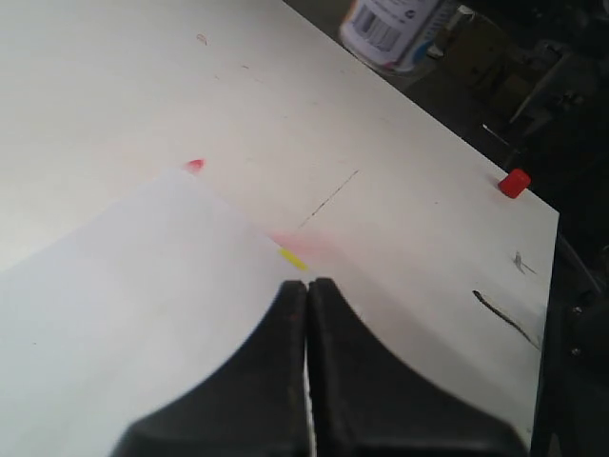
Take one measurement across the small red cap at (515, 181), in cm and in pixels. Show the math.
Actual size ≈ 4.4 cm
Opposite edges: (504, 193), (524, 173)
Apparent size = √((524 - 504)² + (193 - 173)²) = 28 px
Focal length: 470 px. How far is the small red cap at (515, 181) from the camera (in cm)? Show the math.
Depth = focal length · actual size / apparent size = 470 · 4.4 / 28 = 73.9 cm
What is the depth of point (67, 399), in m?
0.28
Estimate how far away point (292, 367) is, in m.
0.08
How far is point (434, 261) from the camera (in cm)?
54.5
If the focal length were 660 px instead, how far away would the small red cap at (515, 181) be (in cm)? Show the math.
Depth = focal length · actual size / apparent size = 660 · 4.4 / 28 = 103.7 cm
